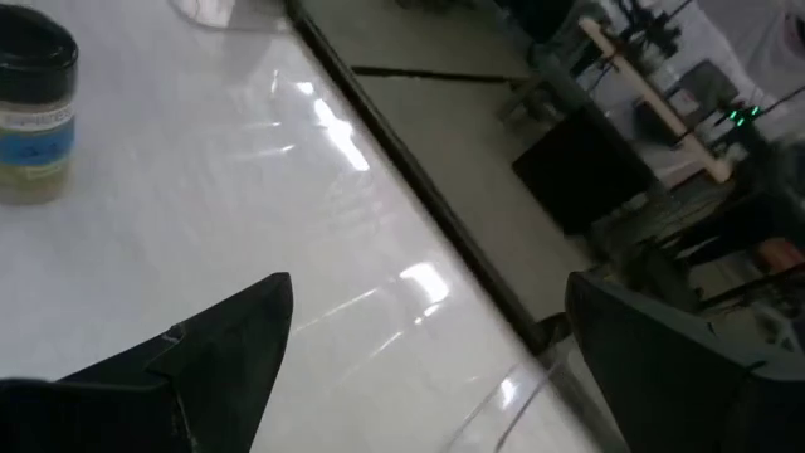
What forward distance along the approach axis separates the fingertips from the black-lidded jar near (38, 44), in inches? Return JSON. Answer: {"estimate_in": 4.4}
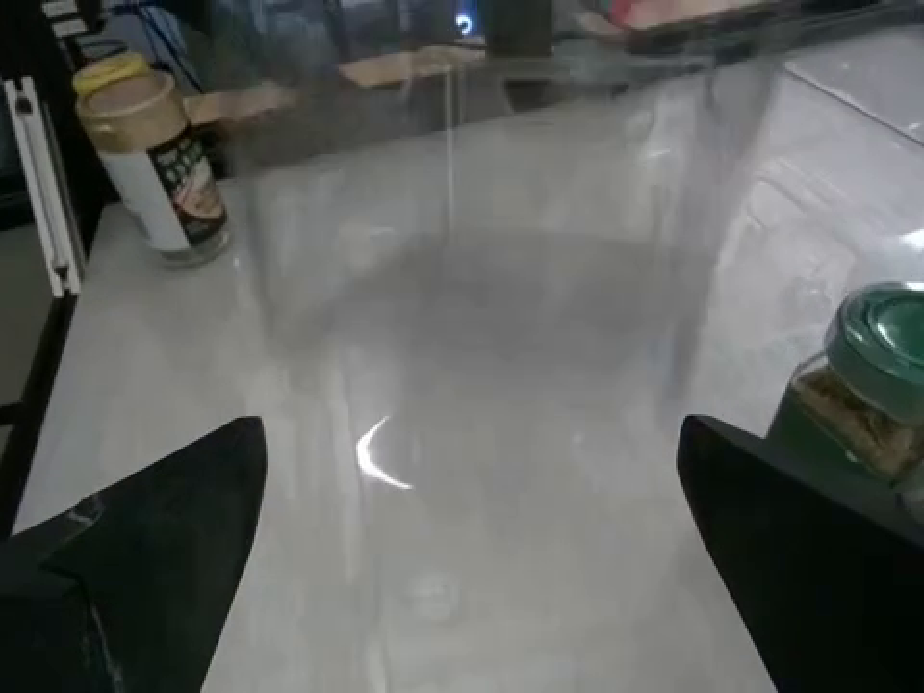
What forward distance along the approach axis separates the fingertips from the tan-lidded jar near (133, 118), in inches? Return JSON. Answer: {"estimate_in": 11.3}
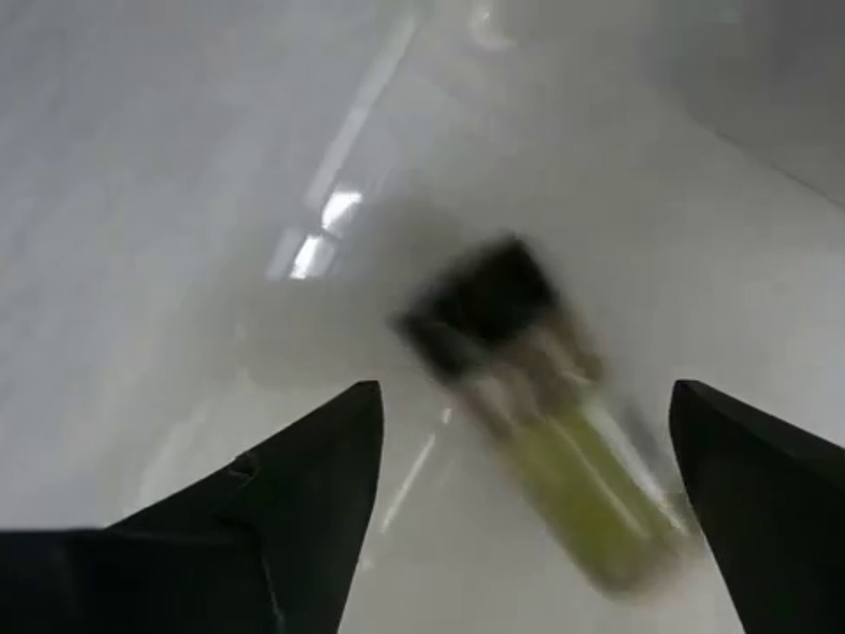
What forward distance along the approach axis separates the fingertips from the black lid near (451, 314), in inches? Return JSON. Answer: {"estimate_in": 1.9}
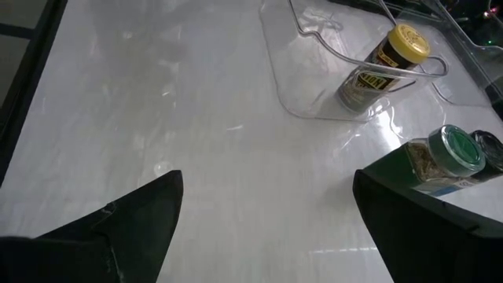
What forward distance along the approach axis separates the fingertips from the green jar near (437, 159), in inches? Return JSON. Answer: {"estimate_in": 3.9}
